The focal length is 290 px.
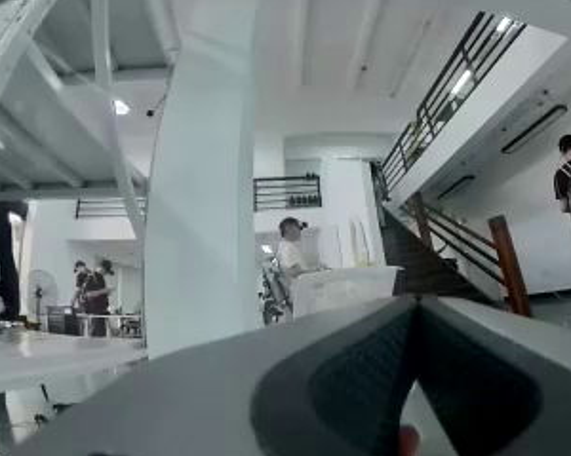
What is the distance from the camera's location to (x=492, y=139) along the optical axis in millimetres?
3040

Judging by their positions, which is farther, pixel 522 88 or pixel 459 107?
pixel 459 107

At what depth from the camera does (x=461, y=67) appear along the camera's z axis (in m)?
2.799

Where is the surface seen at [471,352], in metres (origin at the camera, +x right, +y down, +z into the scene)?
(0.051, 0.041, 0.074)

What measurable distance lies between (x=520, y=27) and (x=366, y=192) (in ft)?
7.558

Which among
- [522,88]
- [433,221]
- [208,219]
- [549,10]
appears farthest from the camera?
[433,221]

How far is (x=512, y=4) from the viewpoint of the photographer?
1080 millimetres

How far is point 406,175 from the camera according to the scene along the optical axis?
4751 mm

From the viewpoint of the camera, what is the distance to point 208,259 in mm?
668

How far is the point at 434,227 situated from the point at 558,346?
16.482ft

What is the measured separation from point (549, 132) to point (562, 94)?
21.74 inches

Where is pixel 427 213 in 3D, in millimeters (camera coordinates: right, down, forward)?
(2409, -179, 4612)

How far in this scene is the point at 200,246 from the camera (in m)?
0.675

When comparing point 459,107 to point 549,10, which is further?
point 459,107

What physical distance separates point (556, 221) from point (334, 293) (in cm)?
357.8

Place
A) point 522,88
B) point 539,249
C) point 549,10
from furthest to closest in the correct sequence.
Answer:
point 539,249 → point 522,88 → point 549,10

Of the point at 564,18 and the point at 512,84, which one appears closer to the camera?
the point at 564,18

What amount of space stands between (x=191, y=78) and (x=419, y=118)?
14.745ft

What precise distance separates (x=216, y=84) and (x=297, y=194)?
5.710 m

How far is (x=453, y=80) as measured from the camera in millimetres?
3038

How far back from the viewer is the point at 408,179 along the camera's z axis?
474.8cm

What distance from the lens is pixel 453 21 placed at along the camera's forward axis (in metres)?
2.723

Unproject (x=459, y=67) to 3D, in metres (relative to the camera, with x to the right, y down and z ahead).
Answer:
(2.123, -2.069, 2.822)
